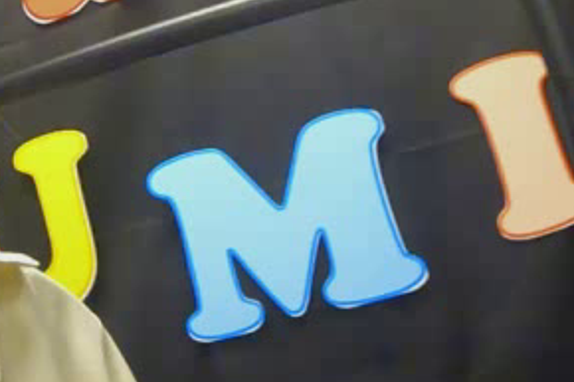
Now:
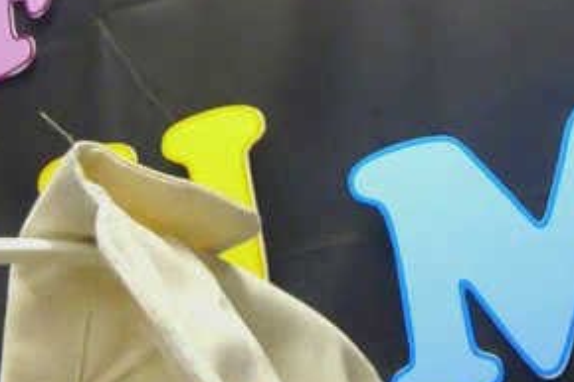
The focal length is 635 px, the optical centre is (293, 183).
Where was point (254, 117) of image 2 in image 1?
[79, 138]
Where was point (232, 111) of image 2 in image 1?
[63, 134]
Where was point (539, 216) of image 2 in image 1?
[279, 203]
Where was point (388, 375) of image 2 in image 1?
[184, 321]
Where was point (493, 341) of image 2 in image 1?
[255, 291]
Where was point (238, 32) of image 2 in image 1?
[67, 72]
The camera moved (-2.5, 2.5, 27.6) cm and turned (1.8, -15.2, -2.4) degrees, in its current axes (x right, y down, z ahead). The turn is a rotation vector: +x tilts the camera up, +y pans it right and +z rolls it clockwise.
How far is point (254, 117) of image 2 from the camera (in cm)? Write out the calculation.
In image 1: (79, 138)
Lens distortion: too large to triangulate
Estimated depth ≈ 68.6 cm
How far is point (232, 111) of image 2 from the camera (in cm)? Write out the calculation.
In image 1: (63, 134)
Lens distortion: too large to triangulate
Estimated depth ≈ 69.6 cm
